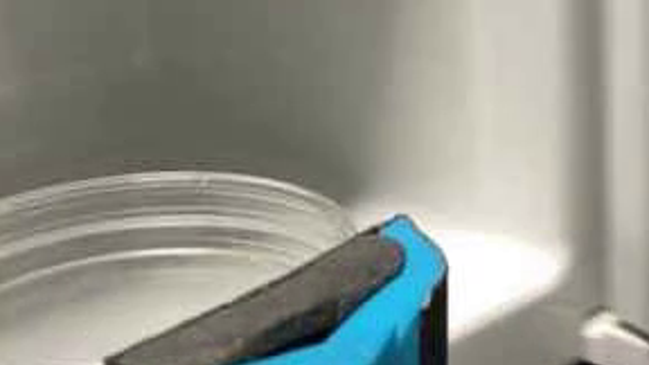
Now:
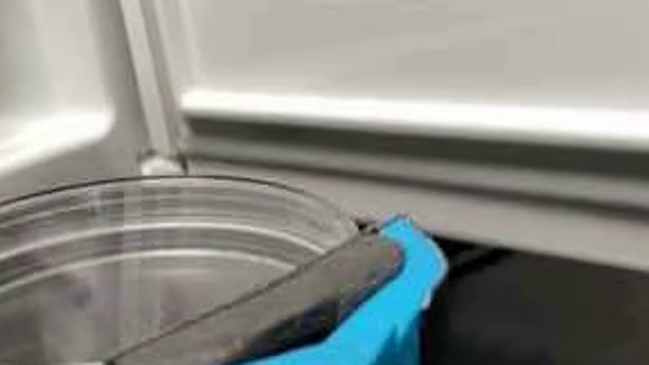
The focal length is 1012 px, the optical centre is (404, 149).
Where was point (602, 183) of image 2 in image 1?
out of view
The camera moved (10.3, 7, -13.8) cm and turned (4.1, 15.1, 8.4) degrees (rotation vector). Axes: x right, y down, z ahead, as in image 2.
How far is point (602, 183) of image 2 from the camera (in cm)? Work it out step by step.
Match in image 1: out of view, so can't triangulate
Estimated depth ≈ 29.6 cm
